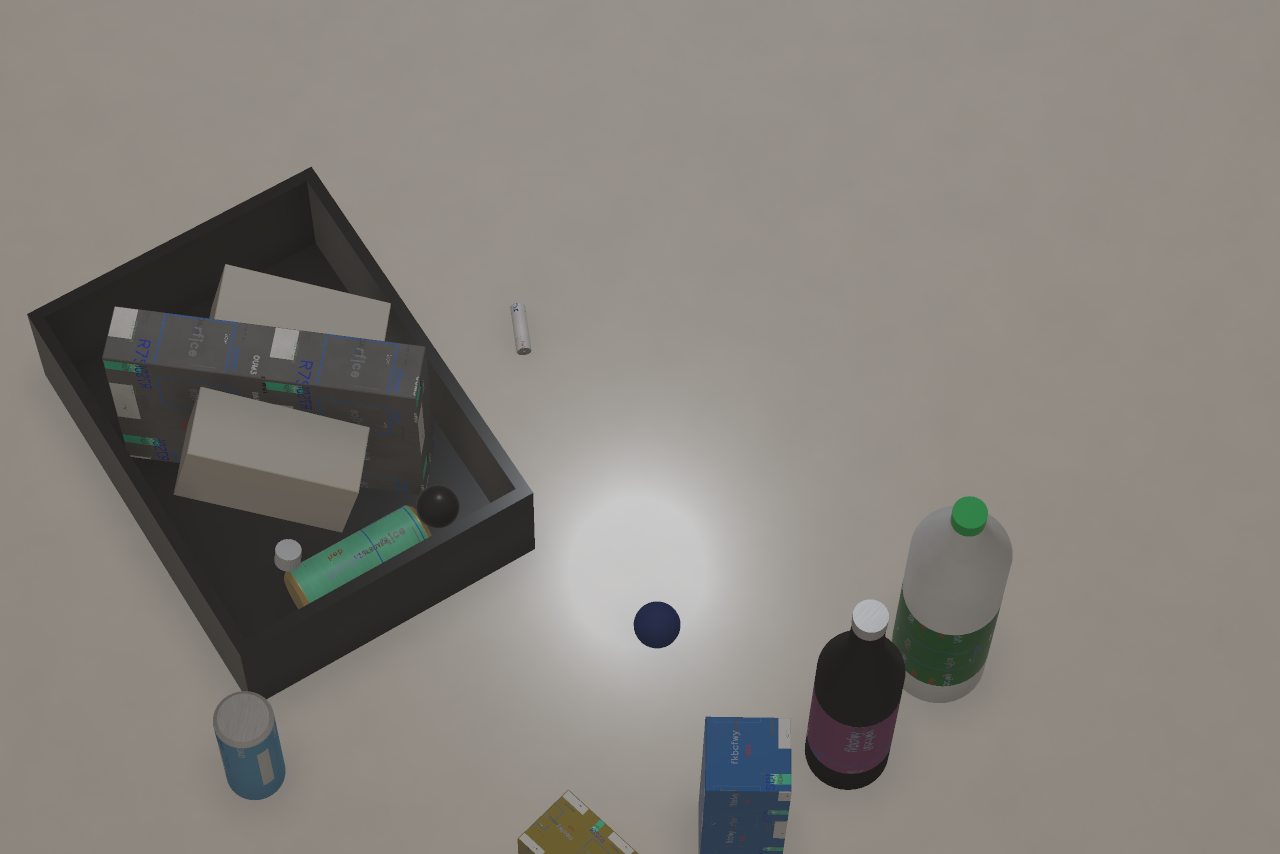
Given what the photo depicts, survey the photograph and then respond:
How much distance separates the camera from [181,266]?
3267mm

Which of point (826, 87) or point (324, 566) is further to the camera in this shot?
point (826, 87)

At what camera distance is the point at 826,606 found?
126.45 inches

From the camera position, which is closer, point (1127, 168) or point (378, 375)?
point (378, 375)

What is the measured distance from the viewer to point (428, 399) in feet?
10.43

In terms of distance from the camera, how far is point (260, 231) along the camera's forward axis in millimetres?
3297

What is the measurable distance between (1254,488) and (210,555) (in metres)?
0.98

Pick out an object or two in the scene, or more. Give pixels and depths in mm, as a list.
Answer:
- bottle (951, 600): 2968 mm
- ball (437, 506): 3162 mm

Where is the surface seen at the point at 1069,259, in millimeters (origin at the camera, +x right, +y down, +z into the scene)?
(416, -162, 3381)

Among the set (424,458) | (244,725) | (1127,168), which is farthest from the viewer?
(1127,168)

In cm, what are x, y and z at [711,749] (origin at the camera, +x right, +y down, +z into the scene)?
(6.0, 27.0, 292.7)

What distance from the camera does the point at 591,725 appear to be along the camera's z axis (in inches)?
124.24

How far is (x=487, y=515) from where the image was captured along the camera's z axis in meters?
3.12

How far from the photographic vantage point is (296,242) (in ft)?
11.00

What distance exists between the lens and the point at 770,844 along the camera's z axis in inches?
119.00

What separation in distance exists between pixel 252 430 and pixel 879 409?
0.60 metres

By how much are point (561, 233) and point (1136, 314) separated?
0.56 m

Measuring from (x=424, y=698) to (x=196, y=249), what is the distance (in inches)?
18.71
